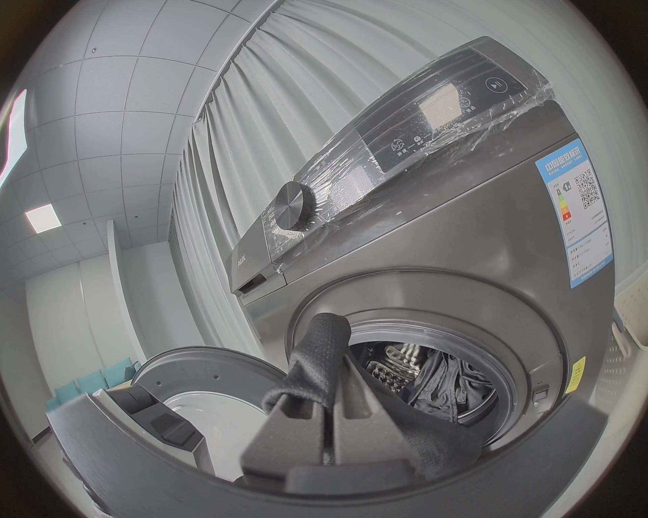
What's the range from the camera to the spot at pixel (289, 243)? 22.4 cm
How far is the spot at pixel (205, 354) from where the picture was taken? 26.4 cm
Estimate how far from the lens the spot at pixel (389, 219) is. 15.0 cm
